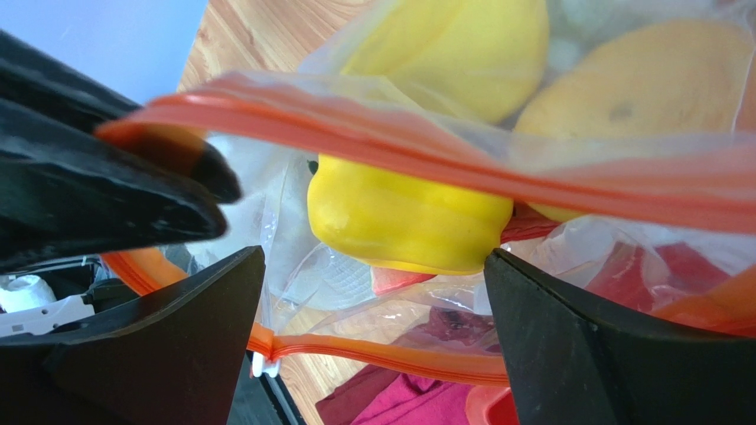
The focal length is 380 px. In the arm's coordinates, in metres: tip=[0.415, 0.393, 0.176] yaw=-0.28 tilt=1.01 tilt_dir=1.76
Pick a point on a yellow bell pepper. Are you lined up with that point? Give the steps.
Yellow bell pepper: pixel (408, 223)
Where the gripper would land if lowered straight down: (371, 254)
Error right in the picture: about 0.017 m
Error up in the picture: about 0.012 m
Picture right, in the arm's axes = (cos(yaw), sin(yaw)) = (cos(-0.28), sin(-0.28)) = (0.961, -0.276)
Picture up, in the arm's axes = (-sin(yaw), cos(yaw)) = (0.276, 0.961)
Move = error right * picture right + error up * picture up = 0.017 * (0.961, -0.276) + 0.012 * (0.276, 0.961) = (0.020, 0.007) m
Target = tip + move = (0.415, 0.393) + (0.020, 0.007) = (0.435, 0.400) m
Length of the move = sqrt(0.020^2 + 0.007^2) = 0.021 m
Lined up (within 0.02 m)? 0.021 >= 0.02, so no
